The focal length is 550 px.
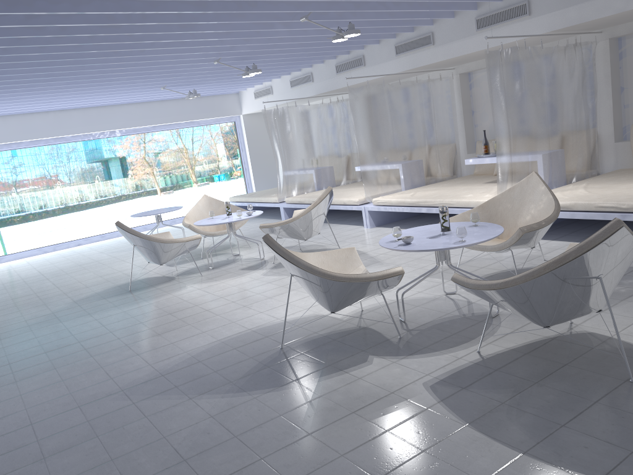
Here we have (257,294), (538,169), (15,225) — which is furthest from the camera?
(15,225)

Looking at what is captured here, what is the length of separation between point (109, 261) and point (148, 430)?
18.7 feet

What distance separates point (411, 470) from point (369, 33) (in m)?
5.88

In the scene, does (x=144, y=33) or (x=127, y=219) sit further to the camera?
(x=127, y=219)

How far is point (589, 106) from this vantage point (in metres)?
6.29

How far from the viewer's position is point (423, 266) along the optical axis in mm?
5028

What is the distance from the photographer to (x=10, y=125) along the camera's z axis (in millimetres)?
9321

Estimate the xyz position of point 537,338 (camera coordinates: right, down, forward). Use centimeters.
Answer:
(125, 57, 311)

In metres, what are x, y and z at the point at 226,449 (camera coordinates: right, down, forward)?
(-0.40, 0.95, 2.46)

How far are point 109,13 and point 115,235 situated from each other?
6.98m

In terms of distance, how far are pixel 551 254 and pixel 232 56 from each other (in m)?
4.53

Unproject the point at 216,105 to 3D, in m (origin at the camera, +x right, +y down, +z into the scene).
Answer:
(-2.07, -2.74, 11.38)

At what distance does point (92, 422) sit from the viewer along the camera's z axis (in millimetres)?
2936

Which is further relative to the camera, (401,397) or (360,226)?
(360,226)

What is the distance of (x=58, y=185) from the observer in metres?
11.4

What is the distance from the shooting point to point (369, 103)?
7.27 meters

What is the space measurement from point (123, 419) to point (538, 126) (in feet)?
15.9

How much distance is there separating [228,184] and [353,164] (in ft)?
15.2

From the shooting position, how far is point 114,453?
2.58 m

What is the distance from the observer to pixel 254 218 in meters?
10.2

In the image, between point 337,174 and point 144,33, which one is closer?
point 144,33

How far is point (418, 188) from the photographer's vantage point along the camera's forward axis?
24.5ft

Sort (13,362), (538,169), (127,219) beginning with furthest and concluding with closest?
(127,219), (538,169), (13,362)
